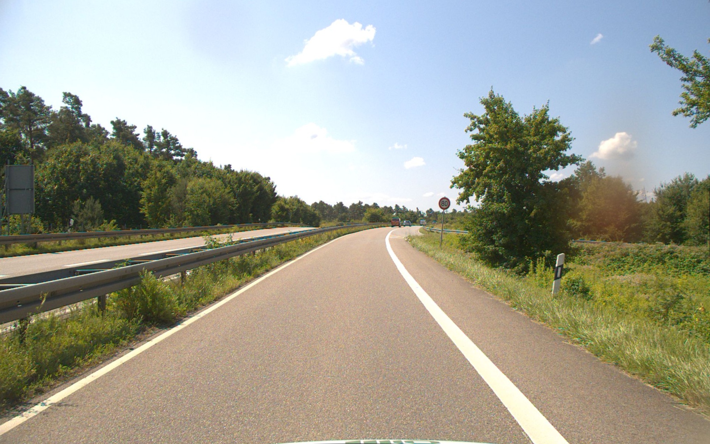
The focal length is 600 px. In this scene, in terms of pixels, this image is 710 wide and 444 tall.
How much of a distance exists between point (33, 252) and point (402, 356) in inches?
831

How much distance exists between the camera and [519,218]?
66.8ft

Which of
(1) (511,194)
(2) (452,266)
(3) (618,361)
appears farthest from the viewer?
(1) (511,194)

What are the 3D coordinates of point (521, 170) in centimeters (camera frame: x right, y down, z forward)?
(543, -154, 2021)

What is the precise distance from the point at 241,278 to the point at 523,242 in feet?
38.5

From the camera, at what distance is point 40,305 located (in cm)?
614

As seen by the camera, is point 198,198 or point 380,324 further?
point 198,198

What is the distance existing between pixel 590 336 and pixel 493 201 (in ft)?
46.0

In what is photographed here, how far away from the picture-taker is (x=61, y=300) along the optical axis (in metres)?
6.62

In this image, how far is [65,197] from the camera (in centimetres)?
6224

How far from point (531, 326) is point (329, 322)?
297 centimetres

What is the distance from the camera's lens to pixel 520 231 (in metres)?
20.5

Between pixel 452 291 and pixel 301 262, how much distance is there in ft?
28.4

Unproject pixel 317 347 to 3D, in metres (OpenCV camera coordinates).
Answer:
(-0.52, 1.46, 7.12)

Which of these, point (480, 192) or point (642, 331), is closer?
point (642, 331)

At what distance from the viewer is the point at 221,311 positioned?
9.81m

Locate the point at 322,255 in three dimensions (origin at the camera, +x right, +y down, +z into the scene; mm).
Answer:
(-1565, 1455, 24317)

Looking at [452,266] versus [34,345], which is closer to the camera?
[34,345]

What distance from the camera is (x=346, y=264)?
2012 cm

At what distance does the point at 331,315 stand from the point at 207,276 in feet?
14.5

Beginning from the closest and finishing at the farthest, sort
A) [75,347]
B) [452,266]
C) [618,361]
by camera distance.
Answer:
[75,347] < [618,361] < [452,266]

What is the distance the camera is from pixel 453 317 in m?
9.52

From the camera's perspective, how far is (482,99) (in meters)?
21.7
